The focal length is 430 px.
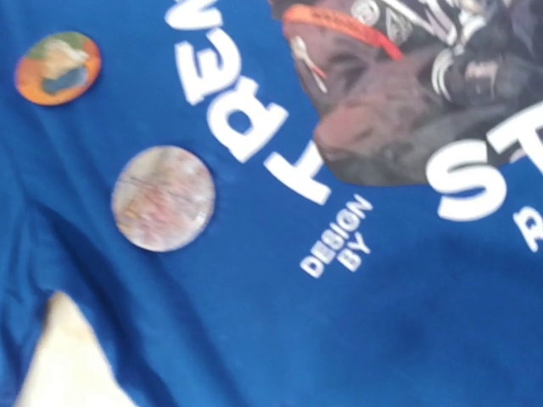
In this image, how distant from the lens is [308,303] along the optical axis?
0.159 metres

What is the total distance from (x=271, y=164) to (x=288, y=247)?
0.109 ft

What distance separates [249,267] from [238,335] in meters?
0.027

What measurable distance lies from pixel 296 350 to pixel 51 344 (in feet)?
0.383

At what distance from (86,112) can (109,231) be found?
0.059 meters

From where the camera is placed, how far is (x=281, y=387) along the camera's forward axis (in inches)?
6.17

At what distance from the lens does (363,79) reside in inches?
6.52

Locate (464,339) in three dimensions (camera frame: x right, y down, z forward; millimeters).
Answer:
(71, 49, 145)

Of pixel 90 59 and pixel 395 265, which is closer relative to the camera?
pixel 395 265

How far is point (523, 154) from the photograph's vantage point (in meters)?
0.148

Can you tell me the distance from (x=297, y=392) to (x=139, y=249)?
0.086 meters

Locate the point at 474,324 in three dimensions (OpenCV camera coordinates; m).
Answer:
(0.075, 0.044, 0.144)

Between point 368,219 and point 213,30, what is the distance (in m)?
0.106

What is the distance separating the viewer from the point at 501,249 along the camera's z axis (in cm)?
14.6

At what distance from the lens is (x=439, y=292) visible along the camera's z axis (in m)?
0.149

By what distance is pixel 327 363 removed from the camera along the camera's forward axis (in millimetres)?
155

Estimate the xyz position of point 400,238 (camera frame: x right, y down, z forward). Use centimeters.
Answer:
(4.9, 1.3, 15.5)

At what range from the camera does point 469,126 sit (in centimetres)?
15.4

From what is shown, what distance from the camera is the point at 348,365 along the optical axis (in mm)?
153

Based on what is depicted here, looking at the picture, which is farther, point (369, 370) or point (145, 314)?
point (145, 314)
